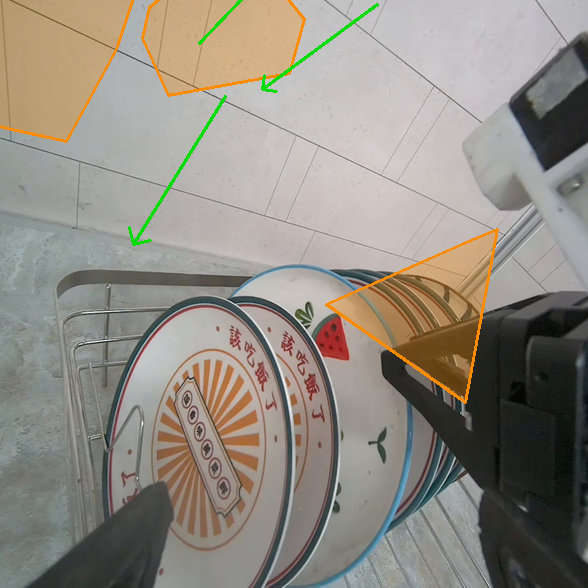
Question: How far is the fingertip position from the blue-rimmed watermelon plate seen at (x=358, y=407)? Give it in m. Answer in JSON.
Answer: {"estimate_m": 0.116}

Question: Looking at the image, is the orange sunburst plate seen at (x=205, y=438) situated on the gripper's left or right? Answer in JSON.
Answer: {"estimate": "left"}

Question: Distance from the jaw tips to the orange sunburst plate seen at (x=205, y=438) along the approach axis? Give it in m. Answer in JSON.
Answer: {"estimate_m": 0.092}

